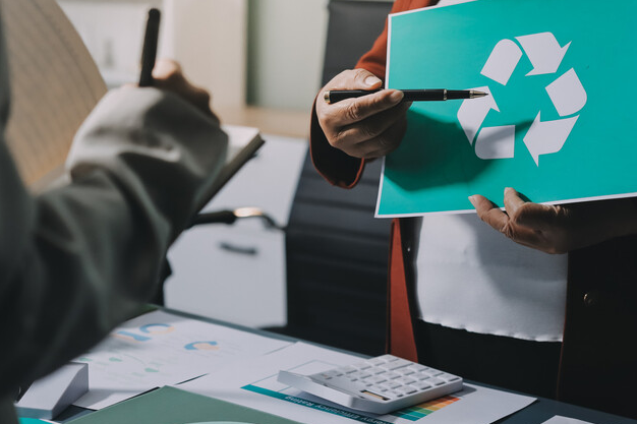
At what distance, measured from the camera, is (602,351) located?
111 centimetres

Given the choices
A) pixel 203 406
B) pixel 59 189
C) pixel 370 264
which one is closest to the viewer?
pixel 59 189

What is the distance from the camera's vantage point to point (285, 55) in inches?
130

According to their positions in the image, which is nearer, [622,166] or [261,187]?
[622,166]

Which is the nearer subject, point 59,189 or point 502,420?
point 59,189

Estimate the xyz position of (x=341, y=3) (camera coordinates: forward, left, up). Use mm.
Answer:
(2004, -57, 524)

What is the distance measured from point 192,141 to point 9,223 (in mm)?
168

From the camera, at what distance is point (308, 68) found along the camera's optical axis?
3254 mm

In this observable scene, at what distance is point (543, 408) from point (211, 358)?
0.44 metres

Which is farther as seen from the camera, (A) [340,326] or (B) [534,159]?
(A) [340,326]

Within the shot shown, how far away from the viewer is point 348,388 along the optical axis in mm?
931

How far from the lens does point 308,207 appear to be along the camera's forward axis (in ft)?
6.66

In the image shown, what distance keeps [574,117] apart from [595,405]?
1.38 ft

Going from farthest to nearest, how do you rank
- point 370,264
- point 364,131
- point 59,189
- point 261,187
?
point 261,187
point 370,264
point 364,131
point 59,189

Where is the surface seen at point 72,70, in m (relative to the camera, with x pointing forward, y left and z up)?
(0.66, 0.21, 0.12)

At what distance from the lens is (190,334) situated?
1202 millimetres

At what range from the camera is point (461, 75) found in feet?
3.63

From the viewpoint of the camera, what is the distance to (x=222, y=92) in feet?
10.6

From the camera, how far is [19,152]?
2.00 feet

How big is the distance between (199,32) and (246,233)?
0.87m

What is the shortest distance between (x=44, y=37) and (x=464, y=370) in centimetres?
82

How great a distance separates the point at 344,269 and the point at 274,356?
34.4 inches

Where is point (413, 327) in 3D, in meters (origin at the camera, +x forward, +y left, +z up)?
(1.24, -0.15, -0.18)
